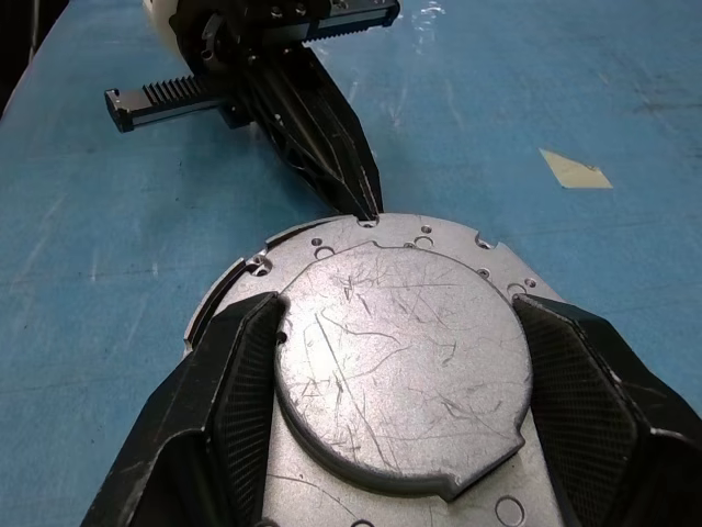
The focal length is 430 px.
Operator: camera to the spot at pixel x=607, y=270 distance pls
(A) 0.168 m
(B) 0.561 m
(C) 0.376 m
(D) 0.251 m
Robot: A
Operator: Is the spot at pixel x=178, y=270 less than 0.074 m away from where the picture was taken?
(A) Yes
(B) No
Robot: B
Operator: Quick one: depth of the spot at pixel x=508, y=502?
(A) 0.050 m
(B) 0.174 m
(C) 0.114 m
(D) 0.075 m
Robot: D
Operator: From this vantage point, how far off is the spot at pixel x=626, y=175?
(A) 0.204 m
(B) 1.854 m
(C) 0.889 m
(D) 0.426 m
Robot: A
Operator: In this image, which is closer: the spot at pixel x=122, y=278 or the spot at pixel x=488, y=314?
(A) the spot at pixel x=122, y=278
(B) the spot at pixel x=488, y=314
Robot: B
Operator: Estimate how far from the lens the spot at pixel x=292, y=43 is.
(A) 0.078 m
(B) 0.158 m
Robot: B
